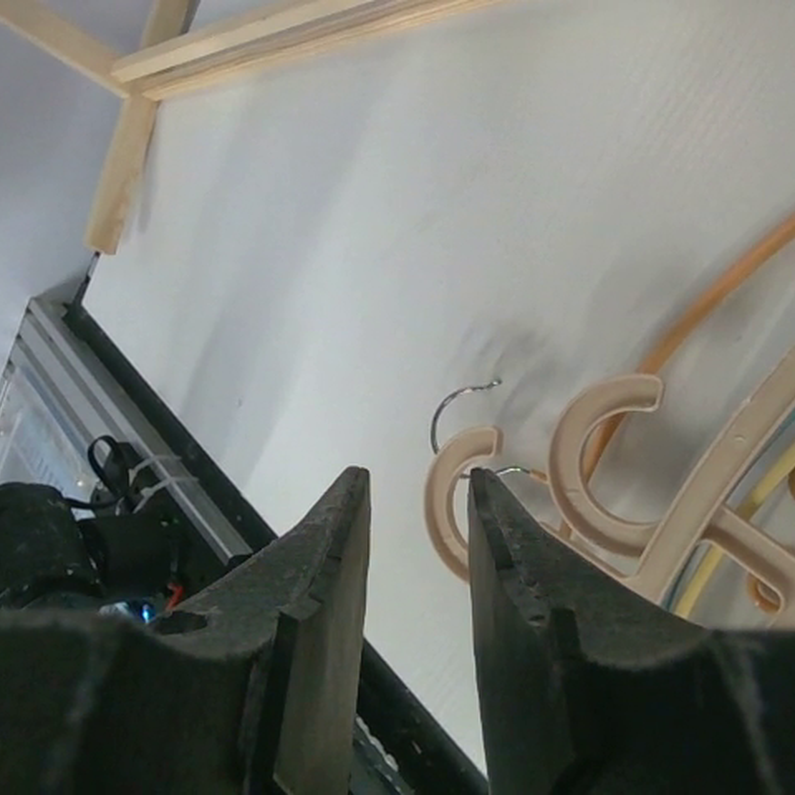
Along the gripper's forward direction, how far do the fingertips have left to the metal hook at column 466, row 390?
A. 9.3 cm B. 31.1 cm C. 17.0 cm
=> C
